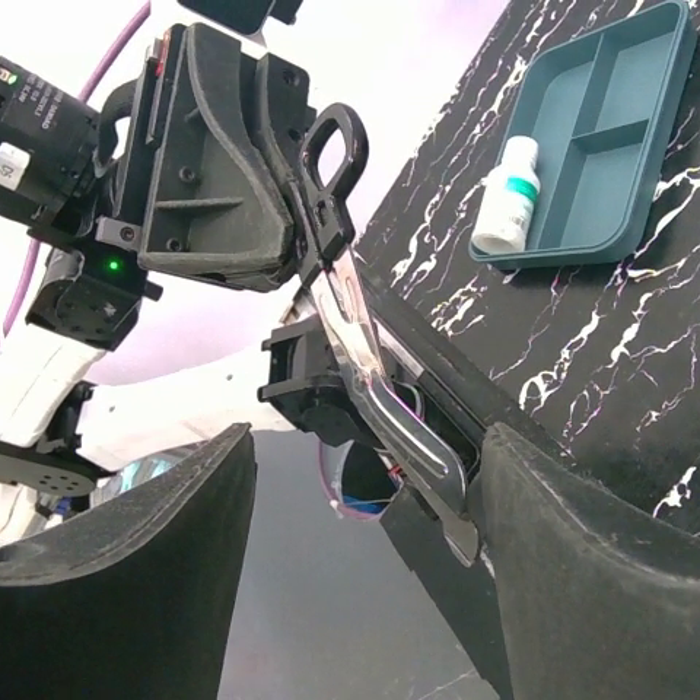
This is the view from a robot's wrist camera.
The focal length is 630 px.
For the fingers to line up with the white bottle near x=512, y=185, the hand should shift 12.2 cm right.
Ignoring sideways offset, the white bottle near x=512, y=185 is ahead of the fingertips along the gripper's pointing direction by 36.5 cm.
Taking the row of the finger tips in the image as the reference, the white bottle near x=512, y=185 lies above it.
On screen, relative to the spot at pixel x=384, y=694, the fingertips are higher.
